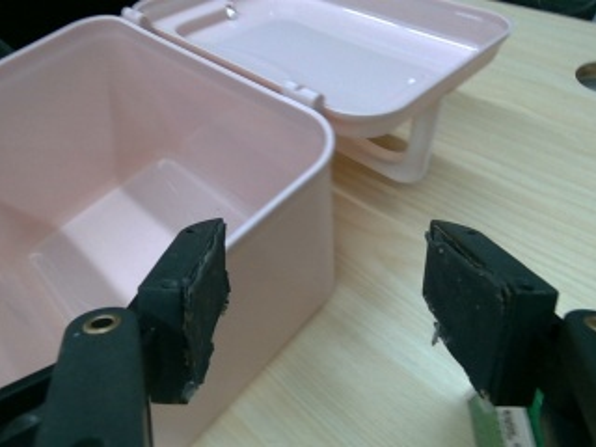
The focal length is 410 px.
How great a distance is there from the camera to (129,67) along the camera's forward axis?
10.89 inches

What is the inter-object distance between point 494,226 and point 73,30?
1.015 ft

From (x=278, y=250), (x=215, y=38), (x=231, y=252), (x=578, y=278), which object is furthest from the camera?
(x=215, y=38)

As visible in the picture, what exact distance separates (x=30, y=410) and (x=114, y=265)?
0.251 metres

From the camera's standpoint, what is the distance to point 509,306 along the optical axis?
0.069m

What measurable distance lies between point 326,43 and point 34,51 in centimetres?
19.5

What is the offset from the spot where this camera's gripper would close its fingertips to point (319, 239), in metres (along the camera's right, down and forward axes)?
(0.004, 0.001, 0.085)

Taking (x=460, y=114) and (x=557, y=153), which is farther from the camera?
(x=460, y=114)

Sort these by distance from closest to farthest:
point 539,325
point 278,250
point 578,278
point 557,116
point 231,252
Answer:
point 539,325 → point 231,252 → point 278,250 → point 578,278 → point 557,116

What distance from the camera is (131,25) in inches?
9.81

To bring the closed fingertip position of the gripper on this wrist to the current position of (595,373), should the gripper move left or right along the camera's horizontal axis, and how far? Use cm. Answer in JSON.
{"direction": "right", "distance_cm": 3.5}

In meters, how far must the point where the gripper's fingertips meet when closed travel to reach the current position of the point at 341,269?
0.165

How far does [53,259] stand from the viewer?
11.95 inches

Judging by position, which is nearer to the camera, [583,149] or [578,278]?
[578,278]

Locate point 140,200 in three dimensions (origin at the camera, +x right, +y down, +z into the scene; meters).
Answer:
(-0.129, -0.019, 0.330)

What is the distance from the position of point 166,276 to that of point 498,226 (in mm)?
263

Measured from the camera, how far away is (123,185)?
0.339 meters

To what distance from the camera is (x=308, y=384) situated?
231 mm

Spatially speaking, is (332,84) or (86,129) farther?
(86,129)

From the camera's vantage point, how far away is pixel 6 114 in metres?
0.253

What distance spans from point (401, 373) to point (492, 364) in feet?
0.553

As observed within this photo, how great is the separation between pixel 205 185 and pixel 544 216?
0.252m

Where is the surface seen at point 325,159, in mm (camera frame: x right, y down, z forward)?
(10, -25, 158)

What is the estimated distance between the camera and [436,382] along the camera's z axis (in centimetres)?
22.4

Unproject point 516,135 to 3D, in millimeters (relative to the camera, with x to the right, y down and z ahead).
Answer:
(178, -72, 331)

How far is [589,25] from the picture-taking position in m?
0.413

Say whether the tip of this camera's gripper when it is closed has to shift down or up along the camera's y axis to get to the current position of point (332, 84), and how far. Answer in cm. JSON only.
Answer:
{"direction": "up", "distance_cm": 9.7}
